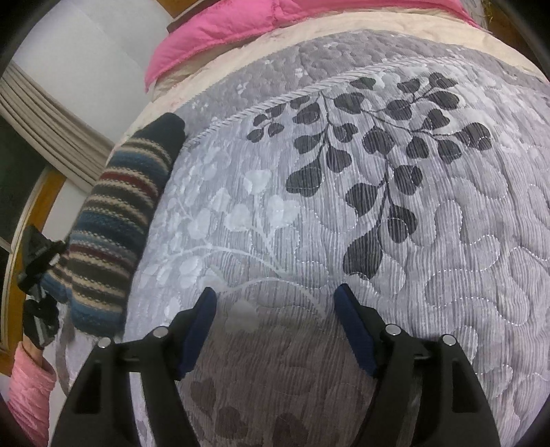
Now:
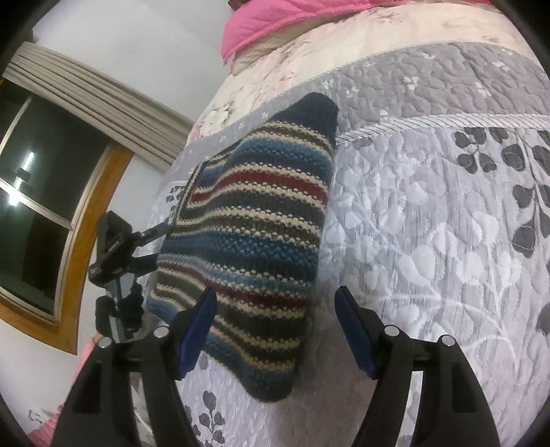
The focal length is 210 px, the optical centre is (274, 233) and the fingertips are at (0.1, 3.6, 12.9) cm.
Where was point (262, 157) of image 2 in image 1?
[114, 162]
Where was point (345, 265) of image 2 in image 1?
[163, 237]
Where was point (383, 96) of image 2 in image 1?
[219, 106]
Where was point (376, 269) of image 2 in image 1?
[177, 235]
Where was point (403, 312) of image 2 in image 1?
[187, 263]
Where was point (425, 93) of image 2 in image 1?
[247, 94]
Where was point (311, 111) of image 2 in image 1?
[156, 128]
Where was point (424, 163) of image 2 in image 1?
[222, 148]
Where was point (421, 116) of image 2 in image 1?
[237, 113]
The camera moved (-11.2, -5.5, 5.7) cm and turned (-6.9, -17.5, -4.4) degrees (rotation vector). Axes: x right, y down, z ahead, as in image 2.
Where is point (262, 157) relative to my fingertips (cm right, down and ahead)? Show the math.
Match in image 1: (114, 162)
Lens distortion: too large to triangulate
Estimated depth ≈ 16.1 cm
Right of the camera ≈ -1.0 cm
Down from the camera ≈ -6.1 cm
Offset = (right, down, depth) − fingertips = (-1.0, -6.1, 16.1) − (0.1, 3.6, 12.9) = (-1.1, -9.7, 3.2) cm
Between the fingers? no
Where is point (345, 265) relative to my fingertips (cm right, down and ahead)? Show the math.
Match in image 1: (163, 237)
Lens distortion: too large to triangulate
Estimated depth ≈ 17.0 cm
Right of the camera ≈ 6.0 cm
Down from the camera ≈ 2.7 cm
Offset = (right, down, depth) − fingertips = (6.0, 2.7, 17.0) − (0.1, 3.6, 12.9) = (5.9, -0.9, 4.1) cm
Between the fingers? no
